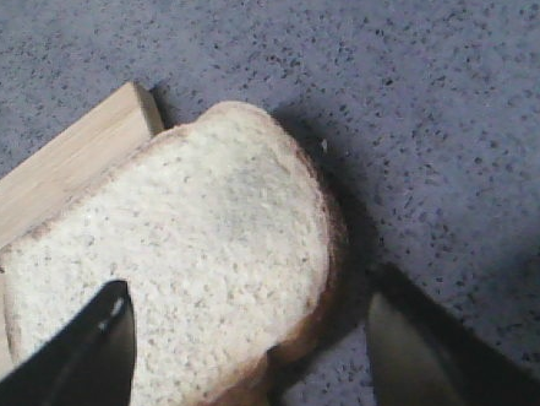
In camera coordinates, the spot at (186, 70) has a depth of 30cm.
In camera coordinates, the spot at (282, 379) has a depth of 22cm.
In camera coordinates, the spot at (489, 364) has a depth of 8cm.
In camera coordinates, the spot at (530, 141) has a depth of 21cm.
In camera coordinates, the spot at (5, 339) has a depth of 27cm.
